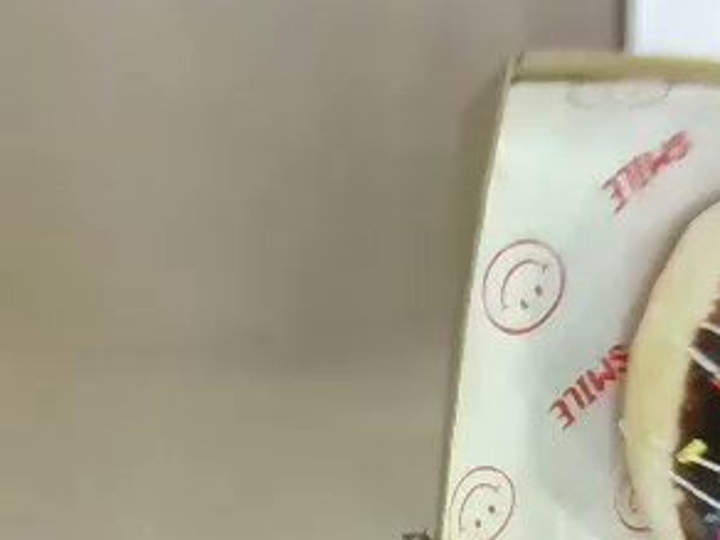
<question>Work out how far the point at x=284, y=166 is from the camera's viewpoint.
Options: 28.8 cm | 15.0 cm</question>
<answer>28.8 cm</answer>
<question>Work out how far the point at x=632, y=20 is from the camera's viewpoint.
Options: 25.9 cm | 244.5 cm | 115.8 cm | 54.8 cm</question>
<answer>25.9 cm</answer>
<question>Work out how far the point at x=511, y=186 is from the camera's viewpoint.
Options: 31.3 cm | 3.1 cm | 14.5 cm | 6.7 cm</question>
<answer>14.5 cm</answer>
<question>Work out how far the point at x=437, y=30 is from the camera's viewpoint.
Options: 19.6 cm | 27.5 cm</question>
<answer>27.5 cm</answer>
<question>Work out how far the point at x=92, y=314 is from the camera's viewpoint.
Options: 15.9 cm | 8.4 cm | 57.5 cm | 30.2 cm</question>
<answer>30.2 cm</answer>
<question>Work out how far the point at x=223, y=11 is from the camera's viewpoint.
Options: 53.3 cm | 27.3 cm</question>
<answer>27.3 cm</answer>
